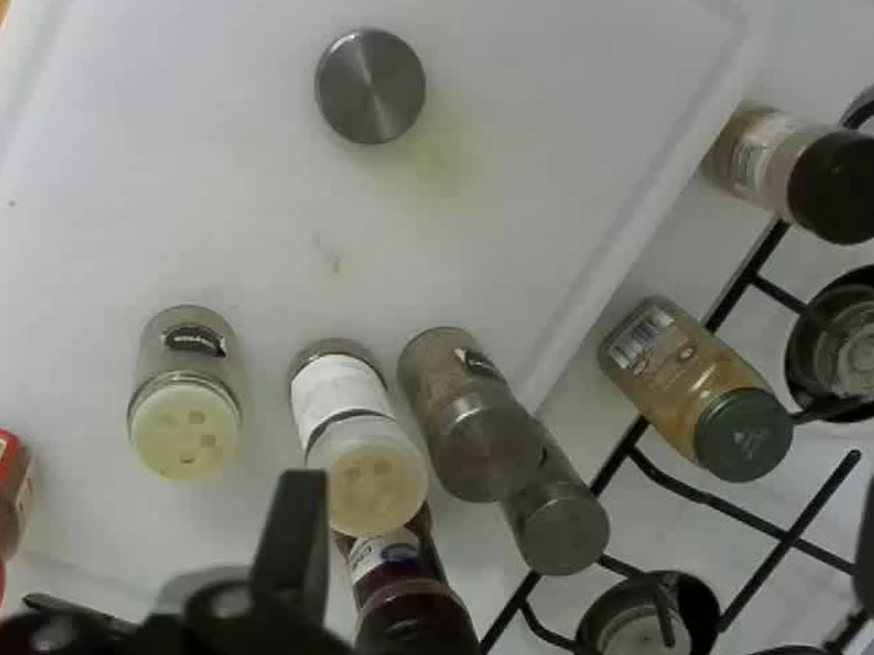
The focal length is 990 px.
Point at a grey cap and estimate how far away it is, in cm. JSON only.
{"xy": [372, 84], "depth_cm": 40.0}
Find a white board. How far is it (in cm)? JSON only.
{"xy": [141, 173], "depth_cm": 41.1}
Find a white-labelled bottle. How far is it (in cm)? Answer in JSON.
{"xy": [349, 416], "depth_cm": 38.5}
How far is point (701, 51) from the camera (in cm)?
43.3
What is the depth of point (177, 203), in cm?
41.9
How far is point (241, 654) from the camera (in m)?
0.105
